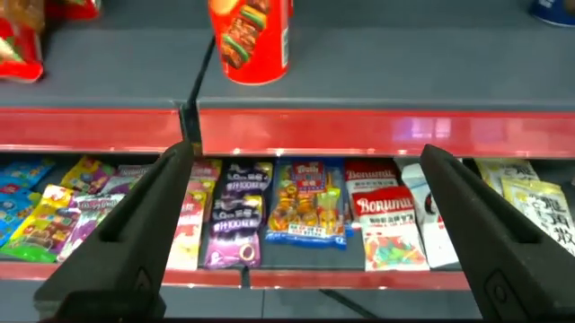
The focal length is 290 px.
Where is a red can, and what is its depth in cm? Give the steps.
Position in the image: (248, 21)
Edge pixels: (216, 42), (287, 42)
Size in the image = 287 − 216 = 71 px
Physical size ≈ 6.1 cm
Depth = focal length × physical size ÷ size in the image = 290 × 6.1 ÷ 71 = 24.9 cm
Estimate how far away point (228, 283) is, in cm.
58.4
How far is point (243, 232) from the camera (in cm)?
60.2
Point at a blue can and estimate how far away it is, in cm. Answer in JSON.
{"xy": [548, 13], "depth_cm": 34.2}
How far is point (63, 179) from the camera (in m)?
0.68
